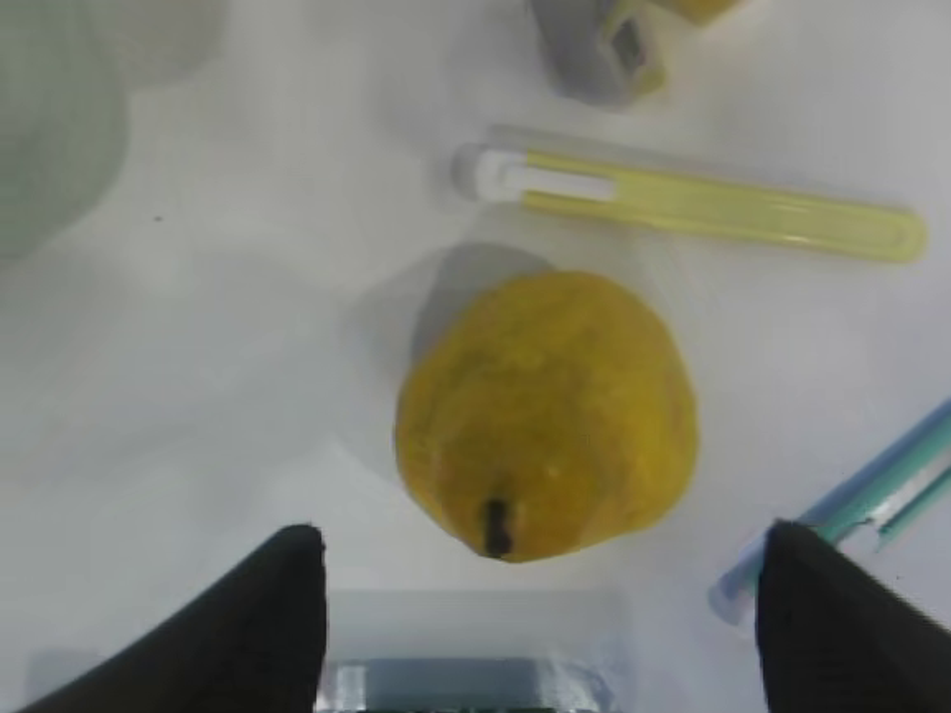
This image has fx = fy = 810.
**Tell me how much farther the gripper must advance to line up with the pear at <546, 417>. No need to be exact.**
Along the gripper's pointing direction, the pear at <546, 417> lies ahead of the fingertips by 4 centimeters.

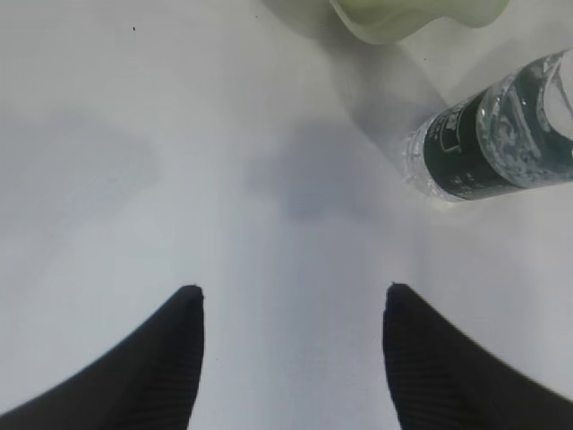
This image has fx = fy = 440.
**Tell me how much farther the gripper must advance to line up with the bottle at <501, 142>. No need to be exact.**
Along the gripper's pointing direction, the bottle at <501, 142> lies ahead of the fingertips by 9 centimeters.

